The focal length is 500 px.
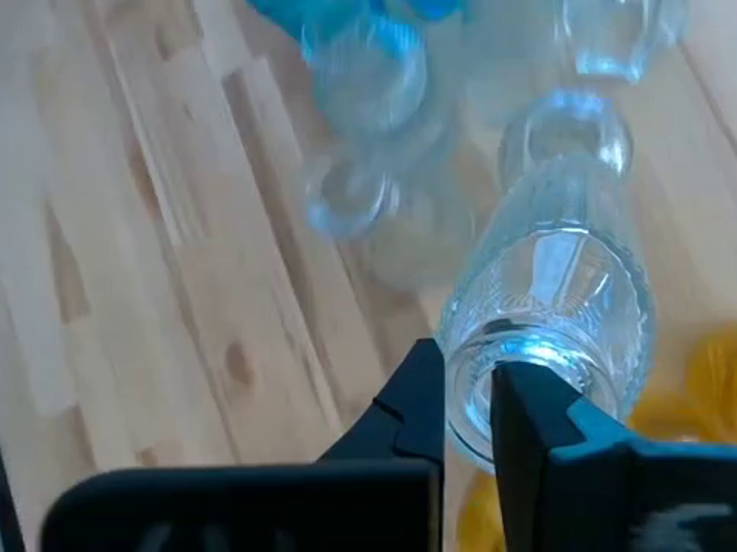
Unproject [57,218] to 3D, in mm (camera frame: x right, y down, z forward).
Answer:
(-272, -51, 462)

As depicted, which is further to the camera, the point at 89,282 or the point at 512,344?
the point at 89,282

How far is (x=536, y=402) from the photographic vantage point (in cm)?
7.3

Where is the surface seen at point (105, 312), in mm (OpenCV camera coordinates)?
(-221, 31, 441)

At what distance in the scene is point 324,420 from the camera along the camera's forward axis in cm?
37.5

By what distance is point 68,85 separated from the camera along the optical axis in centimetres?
46.5

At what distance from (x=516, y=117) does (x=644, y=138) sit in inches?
3.30

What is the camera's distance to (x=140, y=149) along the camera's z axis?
43.7 cm

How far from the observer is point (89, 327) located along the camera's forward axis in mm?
445

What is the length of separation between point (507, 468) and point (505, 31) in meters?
0.317

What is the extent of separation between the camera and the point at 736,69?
294mm

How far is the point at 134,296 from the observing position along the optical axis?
433mm

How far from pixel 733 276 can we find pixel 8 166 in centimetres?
59.6

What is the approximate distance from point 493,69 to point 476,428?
0.291 meters

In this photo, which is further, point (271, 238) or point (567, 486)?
point (271, 238)

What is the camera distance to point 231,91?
412 millimetres

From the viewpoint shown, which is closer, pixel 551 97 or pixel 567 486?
pixel 567 486
